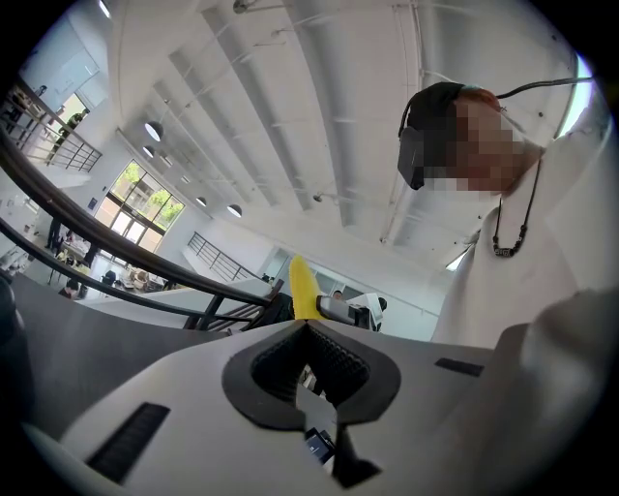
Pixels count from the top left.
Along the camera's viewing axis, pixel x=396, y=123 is 1710 mm out.
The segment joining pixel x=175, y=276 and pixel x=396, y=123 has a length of 3183 mm.
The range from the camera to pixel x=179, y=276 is 558 mm.
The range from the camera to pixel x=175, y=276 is 541 mm.
